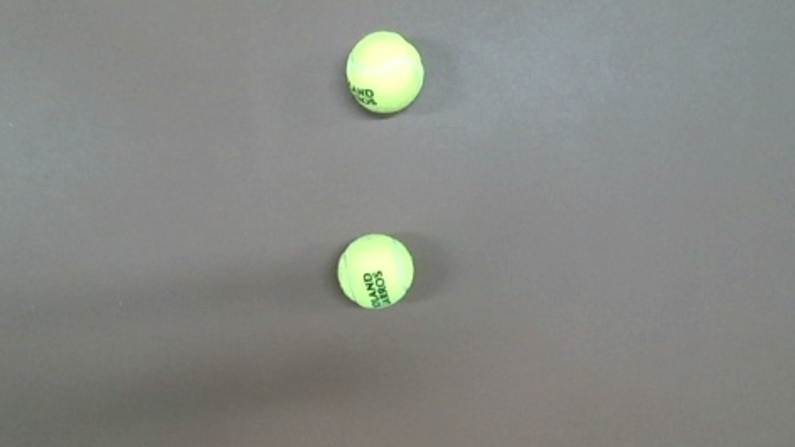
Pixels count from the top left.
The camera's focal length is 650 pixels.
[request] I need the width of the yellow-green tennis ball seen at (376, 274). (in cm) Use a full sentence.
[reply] Width-wise, the yellow-green tennis ball seen at (376, 274) comes in at 6.8 centimeters.
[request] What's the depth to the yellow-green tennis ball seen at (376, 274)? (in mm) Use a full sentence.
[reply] Looking through the camera, the yellow-green tennis ball seen at (376, 274) is about 574 millimeters away.
